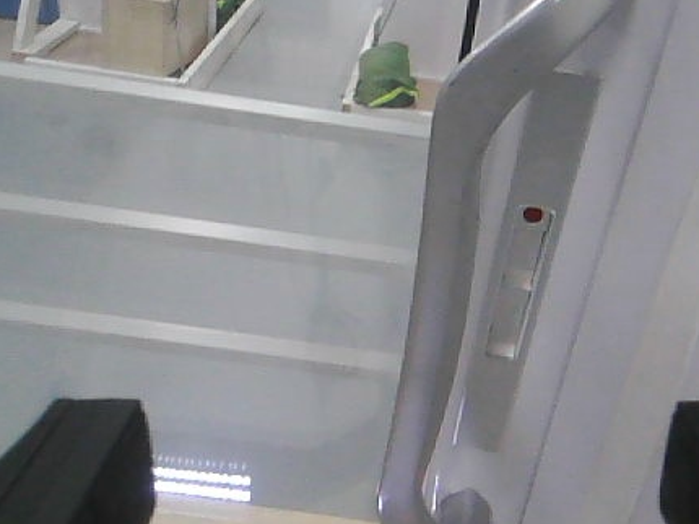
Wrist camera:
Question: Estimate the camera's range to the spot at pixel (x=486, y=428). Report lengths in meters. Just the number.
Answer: 0.435

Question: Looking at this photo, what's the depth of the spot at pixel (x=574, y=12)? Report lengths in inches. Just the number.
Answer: 10.8

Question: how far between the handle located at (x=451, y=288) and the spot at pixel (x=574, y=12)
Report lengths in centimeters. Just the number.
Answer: 12.4

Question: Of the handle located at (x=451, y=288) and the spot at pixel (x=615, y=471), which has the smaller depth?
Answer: handle located at (x=451, y=288)

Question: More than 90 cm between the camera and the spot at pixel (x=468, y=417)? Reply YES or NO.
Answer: NO

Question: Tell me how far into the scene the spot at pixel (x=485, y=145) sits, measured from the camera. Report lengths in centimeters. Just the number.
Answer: 30.1

